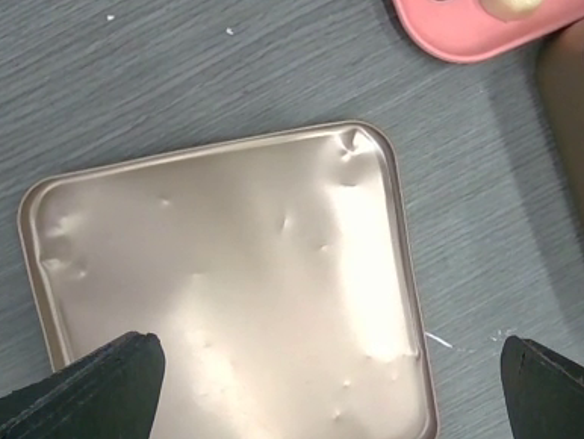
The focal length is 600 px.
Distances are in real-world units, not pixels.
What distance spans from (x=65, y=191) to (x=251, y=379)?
13.2 centimetres

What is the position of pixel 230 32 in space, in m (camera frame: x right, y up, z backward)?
(-0.029, 0.089, -0.298)

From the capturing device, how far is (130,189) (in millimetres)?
302

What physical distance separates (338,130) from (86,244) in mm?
137

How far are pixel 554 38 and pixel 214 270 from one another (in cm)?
20.9

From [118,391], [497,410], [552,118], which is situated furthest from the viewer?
[497,410]

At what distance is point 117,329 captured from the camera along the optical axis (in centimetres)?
30.8

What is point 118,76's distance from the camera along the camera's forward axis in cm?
29.9

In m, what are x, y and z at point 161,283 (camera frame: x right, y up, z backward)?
(-0.066, -0.033, -0.307)

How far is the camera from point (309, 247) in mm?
306

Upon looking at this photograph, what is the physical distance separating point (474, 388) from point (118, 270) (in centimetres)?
20.0

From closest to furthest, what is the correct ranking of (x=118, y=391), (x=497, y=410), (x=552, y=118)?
(x=118, y=391) < (x=552, y=118) < (x=497, y=410)

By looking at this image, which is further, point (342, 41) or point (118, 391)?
point (342, 41)

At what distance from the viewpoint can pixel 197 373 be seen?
31.1cm

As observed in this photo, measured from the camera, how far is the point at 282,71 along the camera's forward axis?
0.300m

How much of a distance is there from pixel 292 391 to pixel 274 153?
125mm

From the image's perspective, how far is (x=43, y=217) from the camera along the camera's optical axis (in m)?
0.303

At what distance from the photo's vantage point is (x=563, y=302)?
1.024 ft

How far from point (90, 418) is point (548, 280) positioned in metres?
0.269

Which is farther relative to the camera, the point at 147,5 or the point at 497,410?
the point at 497,410

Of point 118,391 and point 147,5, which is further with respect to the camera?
point 147,5

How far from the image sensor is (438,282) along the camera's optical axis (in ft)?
1.017

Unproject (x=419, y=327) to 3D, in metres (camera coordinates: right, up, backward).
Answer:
(0.069, -0.058, -0.312)
